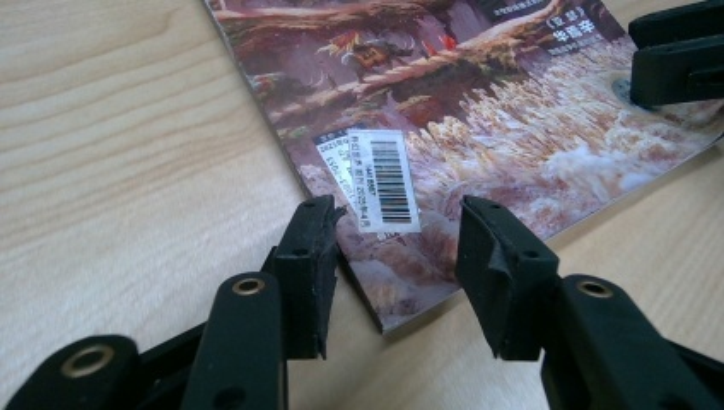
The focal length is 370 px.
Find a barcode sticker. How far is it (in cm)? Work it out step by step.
Pixel: (381, 180)
Endpoints: (354, 184), (408, 178)
Span in pixels = sqrt((408 - 354)^2 + (184 - 178)^2) = 54 px
True span ≈ 1.6 cm
Depth = focal length * true span / span in pixels = 370 * 1.6 / 54 = 11.0 cm
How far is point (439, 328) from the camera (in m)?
0.100
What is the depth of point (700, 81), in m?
0.146
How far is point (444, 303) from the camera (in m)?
0.094
